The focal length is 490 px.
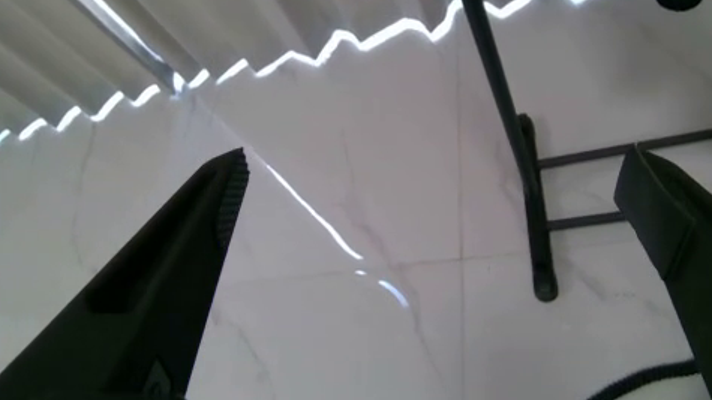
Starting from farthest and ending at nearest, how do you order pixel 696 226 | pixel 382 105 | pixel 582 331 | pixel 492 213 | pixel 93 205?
1. pixel 93 205
2. pixel 382 105
3. pixel 492 213
4. pixel 582 331
5. pixel 696 226

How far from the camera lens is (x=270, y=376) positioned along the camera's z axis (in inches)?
37.81

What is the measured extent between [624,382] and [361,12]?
3.513ft

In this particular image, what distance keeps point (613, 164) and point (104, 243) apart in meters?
1.265

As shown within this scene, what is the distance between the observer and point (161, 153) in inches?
56.74

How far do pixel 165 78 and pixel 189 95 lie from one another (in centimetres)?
10.9

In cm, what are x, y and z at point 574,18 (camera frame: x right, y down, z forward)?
(51.4, -42.6, 108.5)

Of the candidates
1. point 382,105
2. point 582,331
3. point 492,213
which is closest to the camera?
point 582,331

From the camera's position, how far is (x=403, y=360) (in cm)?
86.4

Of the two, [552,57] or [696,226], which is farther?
[552,57]

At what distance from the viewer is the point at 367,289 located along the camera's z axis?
958mm

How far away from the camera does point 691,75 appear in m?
0.894

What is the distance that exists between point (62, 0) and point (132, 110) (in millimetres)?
370

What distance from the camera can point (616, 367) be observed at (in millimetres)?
719

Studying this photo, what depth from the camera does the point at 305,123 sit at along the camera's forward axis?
125.6 cm

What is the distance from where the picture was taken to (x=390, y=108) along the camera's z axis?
1.164 meters

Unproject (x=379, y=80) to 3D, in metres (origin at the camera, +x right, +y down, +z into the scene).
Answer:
(0.062, -0.305, 1.224)

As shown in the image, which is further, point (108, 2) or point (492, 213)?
point (108, 2)

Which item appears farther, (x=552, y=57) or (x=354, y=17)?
(x=354, y=17)

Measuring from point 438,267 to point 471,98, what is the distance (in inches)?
16.14

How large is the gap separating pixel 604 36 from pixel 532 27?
0.558 feet

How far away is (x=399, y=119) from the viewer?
1136mm

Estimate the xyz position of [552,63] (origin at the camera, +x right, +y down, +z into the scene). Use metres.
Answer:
(0.438, -0.304, 1.042)
